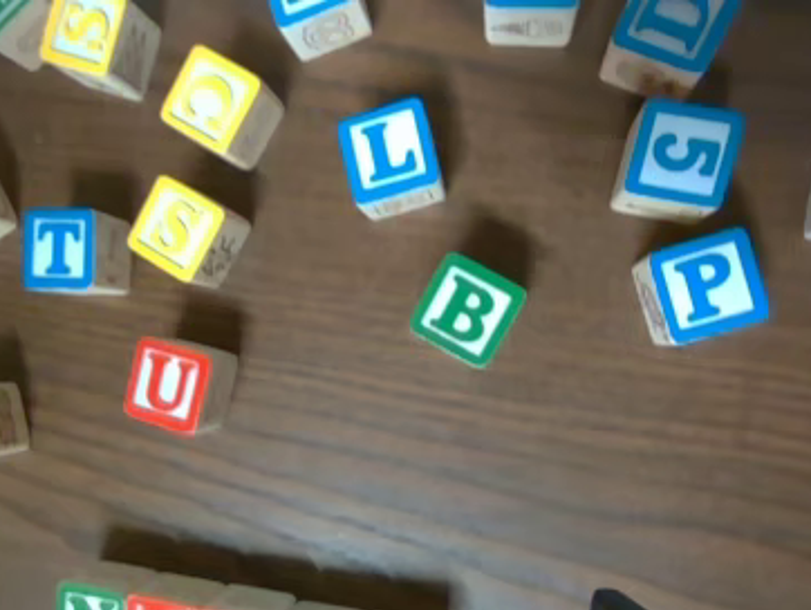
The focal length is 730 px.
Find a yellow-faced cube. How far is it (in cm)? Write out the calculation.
Location: (184, 225)
Endpoints: (141, 210), (235, 262)
Size in the image = √((235 - 141)² + (262 - 210)²) = 107 px
Physical size ≈ 4.0 cm
Depth = focal length · physical size / size in the image = 730 · 4.0 / 107 = 27.3 cm
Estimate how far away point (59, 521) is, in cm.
31.9
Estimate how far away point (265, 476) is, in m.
0.296
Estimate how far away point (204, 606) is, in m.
0.277
